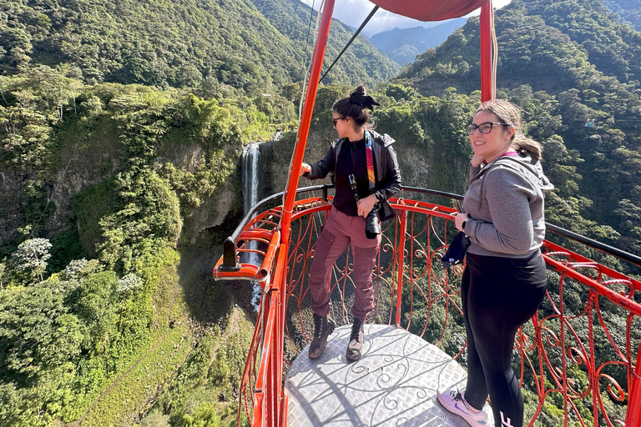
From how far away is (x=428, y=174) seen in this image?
13.9 metres

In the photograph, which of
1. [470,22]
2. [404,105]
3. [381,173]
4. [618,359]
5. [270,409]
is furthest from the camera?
[470,22]

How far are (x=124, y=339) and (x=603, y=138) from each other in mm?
24250

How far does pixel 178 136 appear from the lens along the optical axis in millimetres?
11172

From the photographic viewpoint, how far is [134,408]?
7484 mm

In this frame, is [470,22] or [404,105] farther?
[470,22]

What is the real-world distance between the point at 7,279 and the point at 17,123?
240 inches

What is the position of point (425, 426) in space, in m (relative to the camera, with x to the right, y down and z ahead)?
(0.65, 1.32, 1.58)

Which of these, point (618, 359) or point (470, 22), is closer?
point (618, 359)

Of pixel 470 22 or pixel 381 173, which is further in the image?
pixel 470 22

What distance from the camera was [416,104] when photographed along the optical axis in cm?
1455

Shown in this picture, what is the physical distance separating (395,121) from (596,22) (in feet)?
92.6

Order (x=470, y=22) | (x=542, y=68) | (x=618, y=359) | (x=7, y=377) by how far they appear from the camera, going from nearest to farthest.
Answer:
1. (x=7, y=377)
2. (x=618, y=359)
3. (x=542, y=68)
4. (x=470, y=22)

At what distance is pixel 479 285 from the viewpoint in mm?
1142

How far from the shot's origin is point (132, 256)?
9188mm

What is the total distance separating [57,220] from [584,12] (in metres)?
46.2

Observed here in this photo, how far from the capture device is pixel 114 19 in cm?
2216

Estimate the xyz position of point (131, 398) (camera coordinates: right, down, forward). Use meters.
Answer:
(-5.59, 5.47, 7.53)

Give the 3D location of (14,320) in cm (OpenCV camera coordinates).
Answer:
(-786, 275, 654)

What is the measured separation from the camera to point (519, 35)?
24422mm

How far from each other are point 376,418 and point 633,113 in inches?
909

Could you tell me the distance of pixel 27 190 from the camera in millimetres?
10023

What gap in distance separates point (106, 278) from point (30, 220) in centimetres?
543
